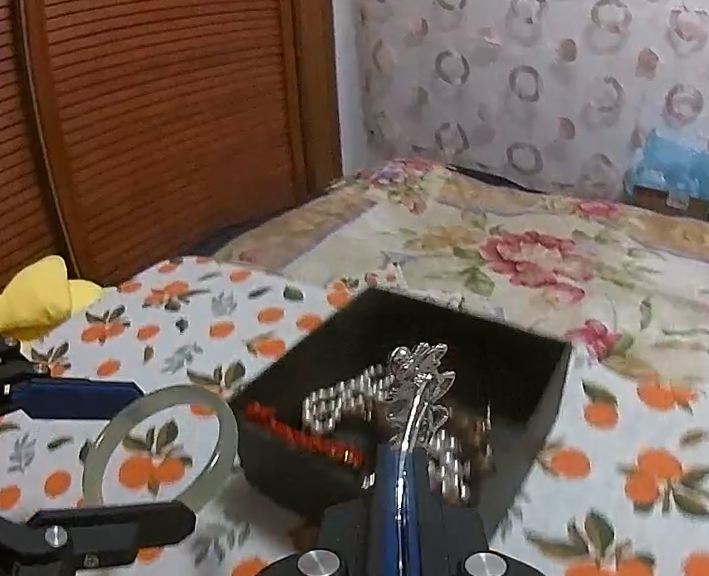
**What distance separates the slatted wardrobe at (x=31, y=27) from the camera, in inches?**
about 27.0 in

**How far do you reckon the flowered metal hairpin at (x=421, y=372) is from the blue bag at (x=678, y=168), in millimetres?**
about 1934 mm

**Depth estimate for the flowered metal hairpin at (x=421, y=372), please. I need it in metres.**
about 0.141 m

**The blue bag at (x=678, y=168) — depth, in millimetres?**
about 1598 mm

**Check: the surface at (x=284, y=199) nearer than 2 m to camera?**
yes

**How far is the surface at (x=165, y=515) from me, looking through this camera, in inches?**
about 5.7 in

